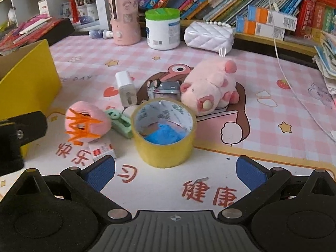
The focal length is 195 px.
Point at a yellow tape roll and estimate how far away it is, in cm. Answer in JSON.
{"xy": [164, 131], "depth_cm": 26.0}
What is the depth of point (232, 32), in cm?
46.2
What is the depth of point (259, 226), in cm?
4.8
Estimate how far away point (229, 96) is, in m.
0.309
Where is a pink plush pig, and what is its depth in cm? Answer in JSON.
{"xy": [210, 88], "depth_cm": 28.7}
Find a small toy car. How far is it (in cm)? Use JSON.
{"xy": [166, 90], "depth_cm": 29.1}
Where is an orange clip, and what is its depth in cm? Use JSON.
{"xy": [86, 124], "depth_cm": 22.2}
